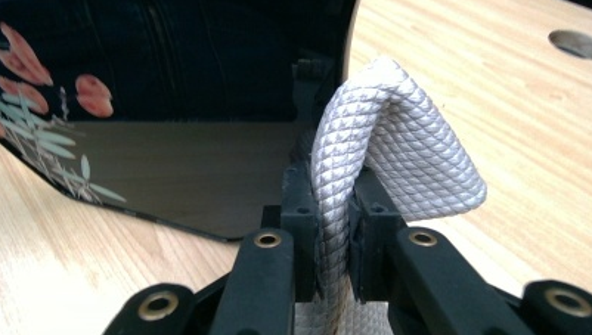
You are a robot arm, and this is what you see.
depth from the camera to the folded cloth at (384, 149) 0.104 metres
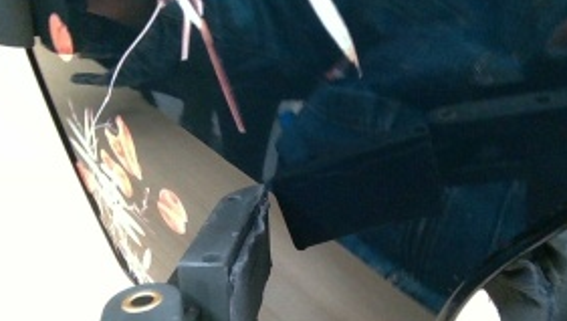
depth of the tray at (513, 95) 0.057 metres
